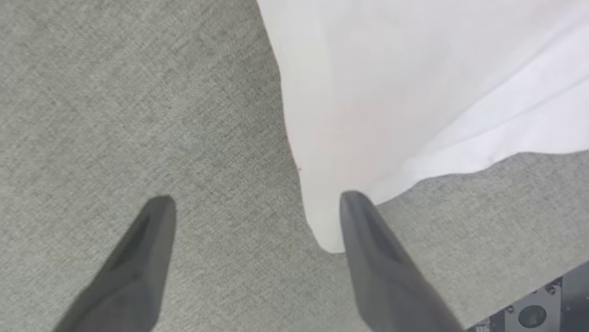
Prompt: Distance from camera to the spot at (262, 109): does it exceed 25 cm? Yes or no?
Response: no

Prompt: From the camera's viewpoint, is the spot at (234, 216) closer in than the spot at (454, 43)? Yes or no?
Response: no

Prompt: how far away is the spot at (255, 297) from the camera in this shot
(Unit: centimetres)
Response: 18.3

